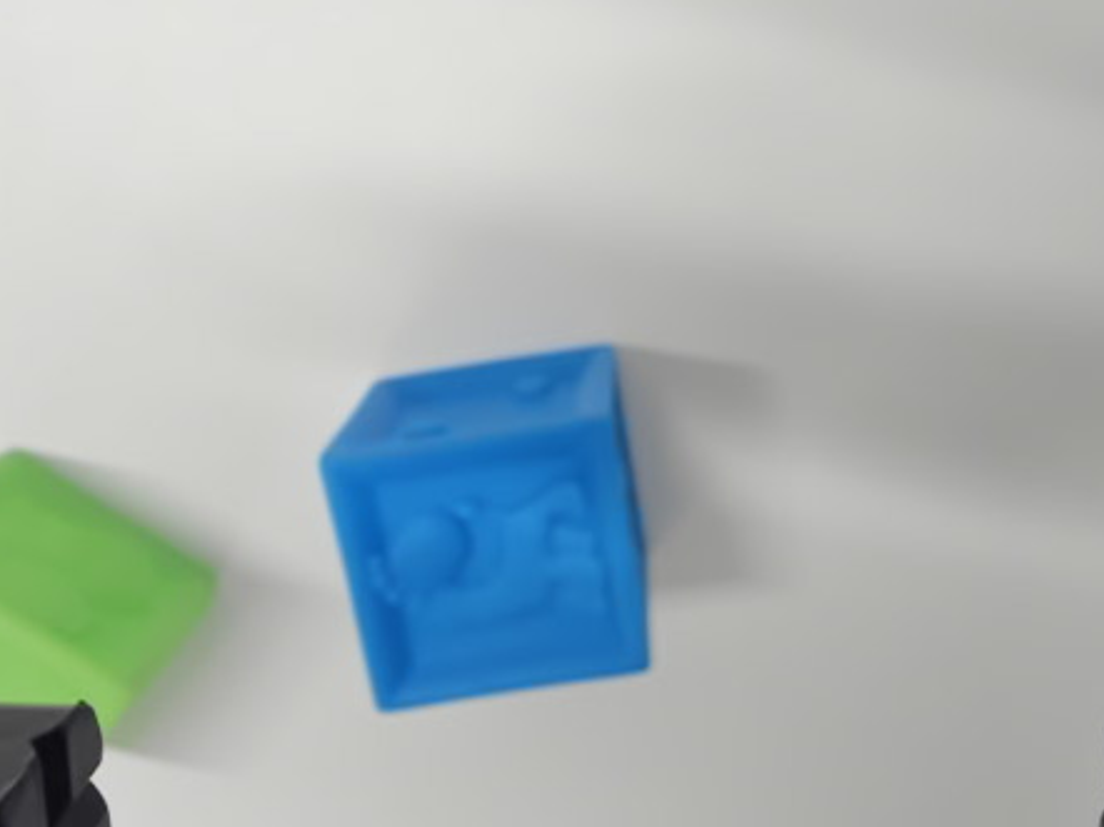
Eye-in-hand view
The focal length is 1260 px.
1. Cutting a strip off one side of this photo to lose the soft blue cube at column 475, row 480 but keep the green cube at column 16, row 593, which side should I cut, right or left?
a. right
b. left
a.
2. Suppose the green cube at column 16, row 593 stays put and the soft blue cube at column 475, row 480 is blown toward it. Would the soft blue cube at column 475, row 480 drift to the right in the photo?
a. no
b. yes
a.
